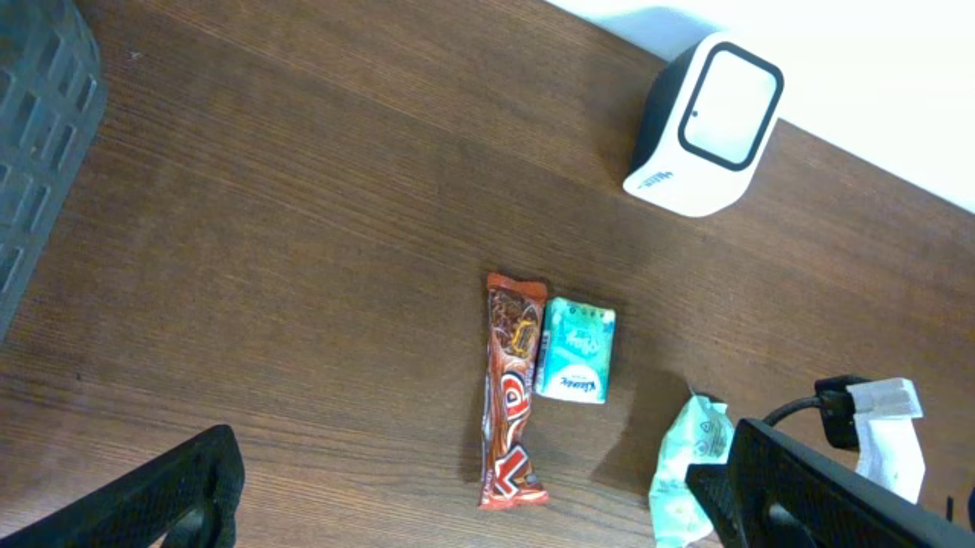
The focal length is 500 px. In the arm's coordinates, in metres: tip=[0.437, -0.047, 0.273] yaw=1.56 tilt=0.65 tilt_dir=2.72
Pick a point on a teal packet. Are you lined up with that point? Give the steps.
Teal packet: at (581, 324)
Where the gripper would land if lowered straight down: (375, 367)
Offset right in the picture ~ 0.152 m
Offset up in the picture ~ 0.034 m
Picture right, in the arm's axes = (cos(yaw), sin(yaw)) = (cos(1.56), sin(1.56)) = (0.011, 1.000)
Picture up, in the arm's axes = (-sin(yaw), cos(yaw)) = (-1.000, 0.011)
Move = offset right * picture right + offset up * picture up = 0.152 * (0.011, 1.000) + 0.034 * (-1.000, 0.011) = (-0.032, 0.152) m
Target = tip + move = (0.437, -0.047) + (-0.032, 0.152) = (0.405, 0.105) m
Distance to move = sqrt((-0.032)**2 + 0.152**2) = 0.155 m
Lined up (within 0.02 m)? 0.155 >= 0.02, so no
